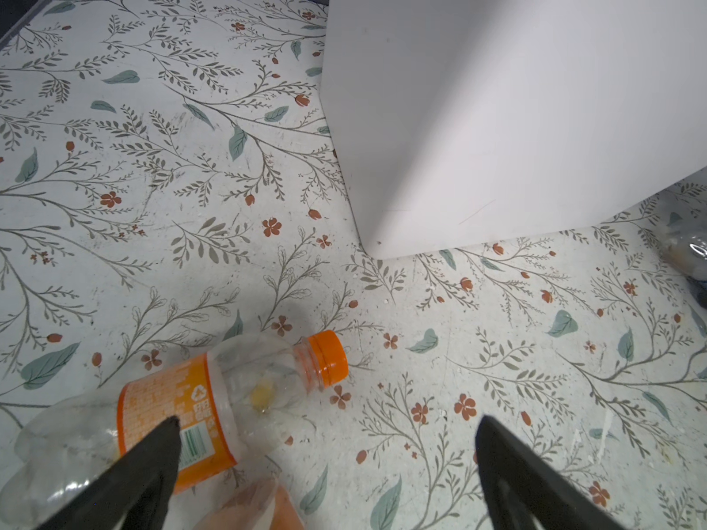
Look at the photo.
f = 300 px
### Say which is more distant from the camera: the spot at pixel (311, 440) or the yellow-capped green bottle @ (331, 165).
Not found

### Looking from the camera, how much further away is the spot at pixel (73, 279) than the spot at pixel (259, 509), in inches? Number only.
2.4

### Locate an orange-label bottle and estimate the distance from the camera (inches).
(177, 404), 5.2 in

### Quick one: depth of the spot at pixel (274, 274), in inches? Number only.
9.0

